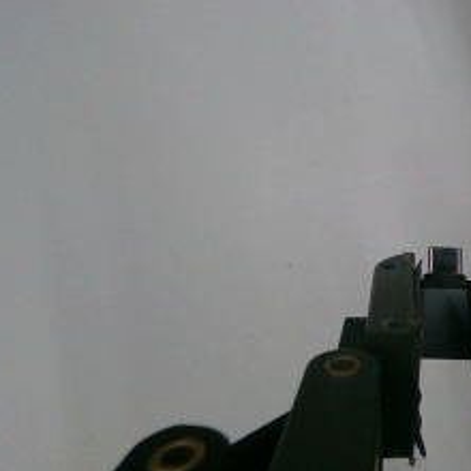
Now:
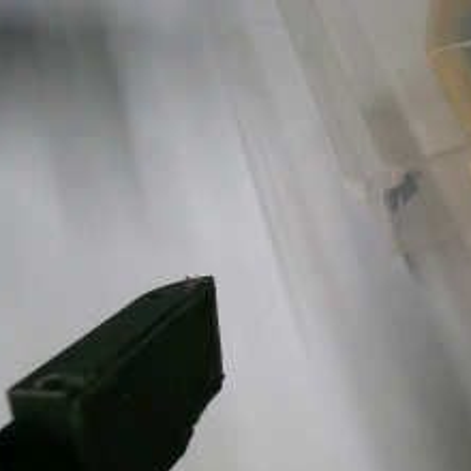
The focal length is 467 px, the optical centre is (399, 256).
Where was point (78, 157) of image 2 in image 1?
out of view
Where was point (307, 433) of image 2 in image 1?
[424, 110]
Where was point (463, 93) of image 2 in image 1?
out of view
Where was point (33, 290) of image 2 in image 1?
out of view
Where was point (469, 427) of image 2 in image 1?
out of view
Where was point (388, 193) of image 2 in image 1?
out of view
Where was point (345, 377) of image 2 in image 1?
[466, 60]
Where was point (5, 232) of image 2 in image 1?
out of view
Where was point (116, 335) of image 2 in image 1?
on the gripper
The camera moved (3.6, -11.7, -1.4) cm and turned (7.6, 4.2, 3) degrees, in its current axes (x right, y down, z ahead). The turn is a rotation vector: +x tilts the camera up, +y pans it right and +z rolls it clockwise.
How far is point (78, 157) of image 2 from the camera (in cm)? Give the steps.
In image 1: out of view, so can't triangulate
Depth by eye ≈ 26.3 cm
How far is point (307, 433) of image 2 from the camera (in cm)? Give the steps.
In image 1: (424, 110)
Lens distortion: small
Corrected for the turn = (424, 110) rotated by (-7.6, -4.2, -3) degrees = (384, 176)
Disparity in y = 176 - 433 = -257 px
Pixels from centre = 176 - 256 = -80 px
Depth = (focal length * move down - pixels from centre * move ahead) / disparity = (467 * (-11.7) - (-80) * (-1.4)) / (-257) = (-5463.9 - 112) / (-257) = -5575.9 / (-257) = 21.7 cm
